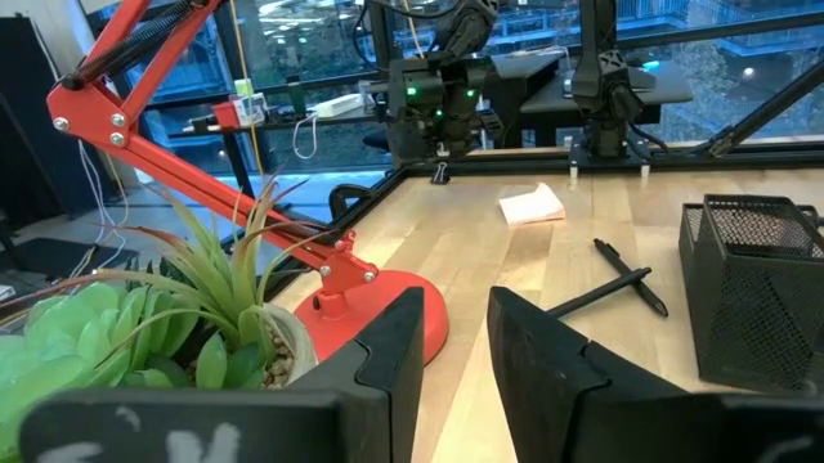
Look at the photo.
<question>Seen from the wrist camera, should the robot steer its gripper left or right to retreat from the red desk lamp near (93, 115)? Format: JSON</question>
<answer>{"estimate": "right"}</answer>
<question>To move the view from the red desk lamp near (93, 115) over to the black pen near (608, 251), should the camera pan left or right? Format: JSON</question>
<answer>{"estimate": "right"}</answer>
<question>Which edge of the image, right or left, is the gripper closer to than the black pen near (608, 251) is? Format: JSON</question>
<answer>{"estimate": "left"}</answer>
